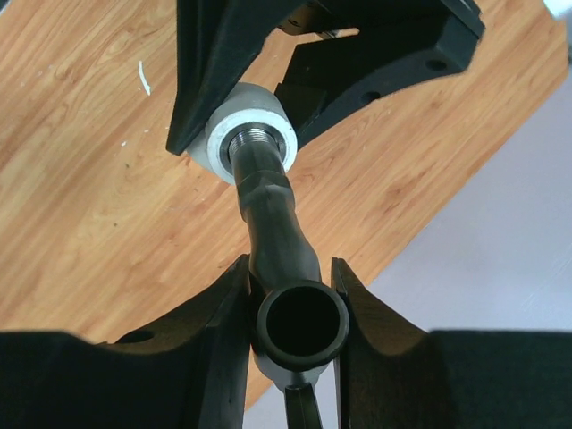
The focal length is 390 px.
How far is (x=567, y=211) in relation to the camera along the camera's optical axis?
0.642 meters

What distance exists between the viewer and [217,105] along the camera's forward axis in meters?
0.159

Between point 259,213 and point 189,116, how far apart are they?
0.223 ft

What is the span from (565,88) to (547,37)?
5.75 inches

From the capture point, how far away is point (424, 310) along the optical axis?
0.715 meters

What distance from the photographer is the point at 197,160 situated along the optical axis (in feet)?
0.601

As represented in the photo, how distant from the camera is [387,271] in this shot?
0.795m

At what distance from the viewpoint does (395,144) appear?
23.99 inches

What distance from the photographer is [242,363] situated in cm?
10.1

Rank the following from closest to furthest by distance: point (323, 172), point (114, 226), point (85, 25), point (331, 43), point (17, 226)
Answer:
point (331, 43) → point (85, 25) → point (17, 226) → point (114, 226) → point (323, 172)

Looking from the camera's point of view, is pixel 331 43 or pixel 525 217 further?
pixel 525 217

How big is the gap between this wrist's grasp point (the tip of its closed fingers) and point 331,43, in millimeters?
105

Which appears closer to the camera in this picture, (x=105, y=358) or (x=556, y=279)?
(x=105, y=358)

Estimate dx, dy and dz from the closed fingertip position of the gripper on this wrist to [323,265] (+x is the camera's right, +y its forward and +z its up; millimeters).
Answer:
(65, 545, -74)

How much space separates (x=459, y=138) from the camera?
0.682 metres

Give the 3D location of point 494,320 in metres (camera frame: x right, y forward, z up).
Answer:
(0.360, 0.639, -0.183)

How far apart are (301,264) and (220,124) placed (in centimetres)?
7.4

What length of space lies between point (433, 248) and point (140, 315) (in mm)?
545

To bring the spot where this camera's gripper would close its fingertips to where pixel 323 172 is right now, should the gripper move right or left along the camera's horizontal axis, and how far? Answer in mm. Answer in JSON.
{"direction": "right", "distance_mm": 52}

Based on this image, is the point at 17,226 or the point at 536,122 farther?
the point at 536,122

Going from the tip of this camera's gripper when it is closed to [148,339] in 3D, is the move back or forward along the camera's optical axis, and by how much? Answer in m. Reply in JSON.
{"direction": "back", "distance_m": 0.078}

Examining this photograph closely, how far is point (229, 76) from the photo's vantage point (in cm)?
14.9

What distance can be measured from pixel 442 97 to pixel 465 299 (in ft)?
1.184

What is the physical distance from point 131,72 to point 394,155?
0.413 metres

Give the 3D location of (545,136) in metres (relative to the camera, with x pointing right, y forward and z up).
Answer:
(0.512, 0.721, 0.154)

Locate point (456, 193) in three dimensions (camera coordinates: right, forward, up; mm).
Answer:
(355, 777, 44)

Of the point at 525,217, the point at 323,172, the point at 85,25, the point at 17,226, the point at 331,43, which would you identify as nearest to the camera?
the point at 331,43
